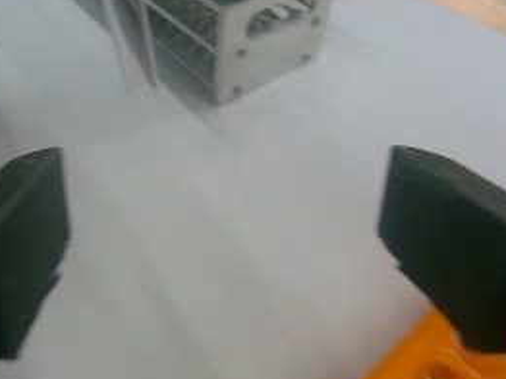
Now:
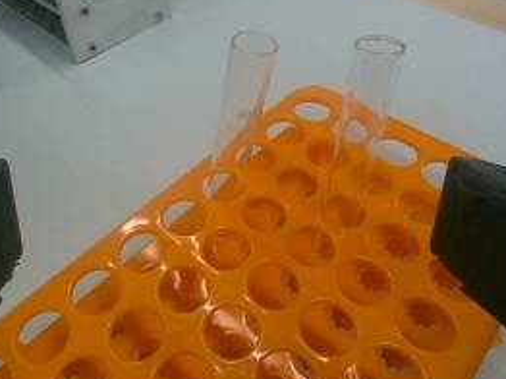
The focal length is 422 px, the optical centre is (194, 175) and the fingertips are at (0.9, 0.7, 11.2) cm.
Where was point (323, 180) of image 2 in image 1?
out of view
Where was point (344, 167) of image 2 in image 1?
out of view
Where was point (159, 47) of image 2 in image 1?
[307, 97]
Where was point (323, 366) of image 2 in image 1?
out of view
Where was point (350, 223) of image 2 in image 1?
out of view
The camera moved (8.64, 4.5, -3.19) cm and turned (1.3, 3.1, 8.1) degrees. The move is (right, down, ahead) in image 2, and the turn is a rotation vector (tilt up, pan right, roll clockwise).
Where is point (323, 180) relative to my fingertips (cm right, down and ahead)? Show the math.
In image 1: out of view, so can't triangulate
Depth by eye ≈ 17.9 cm
Right of the camera = (x − centre x) × depth ÷ focal length = (323 − 194) × 17.9 ÷ 422 = 5.5 cm
Down from the camera = (y − centre y) × depth ÷ focal length = (180 − 175) × 17.9 ÷ 422 = 0.2 cm
From the fingertips = (right, down, depth) − fingertips = (5.5, 0.2, 17.9) − (0.9, 0.7, 11.2) = (4.6, -0.5, 6.7) cm
Between the fingers? no
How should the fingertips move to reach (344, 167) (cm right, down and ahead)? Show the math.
In image 1: out of view, so can't triangulate
Depth by eye ≈ 15.4 cm
Right of the camera = (x − centre x) × depth ÷ focal length = (344 − 194) × 15.4 ÷ 422 = 5.5 cm
Down from the camera = (y − centre y) × depth ÷ focal length = (167 − 175) × 15.4 ÷ 422 = -0.3 cm
From the fingertips = (right, down, depth) − fingertips = (5.5, -0.3, 15.4) − (0.9, 0.7, 11.2) = (4.6, -1.0, 4.2) cm
Between the fingers? no
